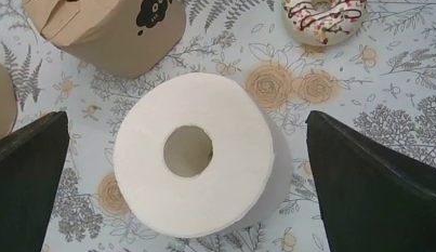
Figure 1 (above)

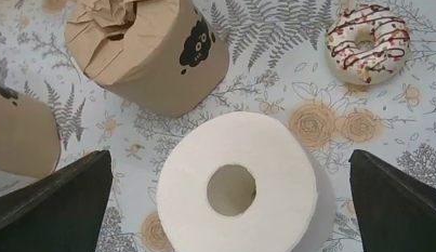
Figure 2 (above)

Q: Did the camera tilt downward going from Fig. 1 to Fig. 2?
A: No.
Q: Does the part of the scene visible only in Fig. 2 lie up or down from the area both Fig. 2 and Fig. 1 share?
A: Up.
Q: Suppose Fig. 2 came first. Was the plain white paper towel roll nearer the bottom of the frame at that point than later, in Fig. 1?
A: Yes.
